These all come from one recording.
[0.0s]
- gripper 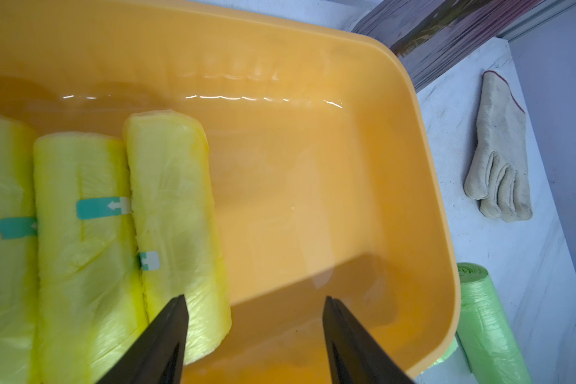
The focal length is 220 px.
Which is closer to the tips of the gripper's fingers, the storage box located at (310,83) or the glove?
the storage box
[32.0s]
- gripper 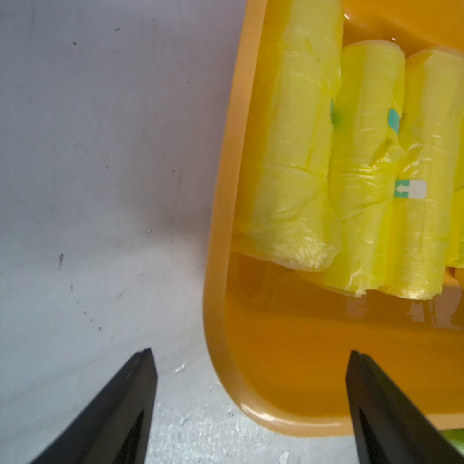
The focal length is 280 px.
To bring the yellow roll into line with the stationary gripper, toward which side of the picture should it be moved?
left
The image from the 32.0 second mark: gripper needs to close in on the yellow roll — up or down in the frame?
up
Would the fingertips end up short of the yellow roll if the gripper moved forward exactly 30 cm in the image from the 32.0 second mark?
nope
